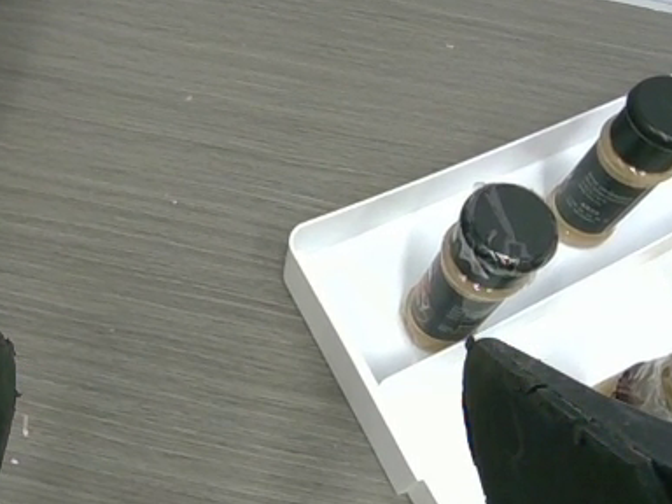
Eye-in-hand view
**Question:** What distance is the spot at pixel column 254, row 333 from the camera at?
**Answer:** 393 mm

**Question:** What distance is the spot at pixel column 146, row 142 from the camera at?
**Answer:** 434 mm

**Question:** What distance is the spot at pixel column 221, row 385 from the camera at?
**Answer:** 377 mm

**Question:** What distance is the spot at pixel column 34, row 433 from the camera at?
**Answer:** 351 mm

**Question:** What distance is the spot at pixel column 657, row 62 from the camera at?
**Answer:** 520 mm

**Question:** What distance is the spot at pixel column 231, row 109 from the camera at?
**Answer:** 453 mm

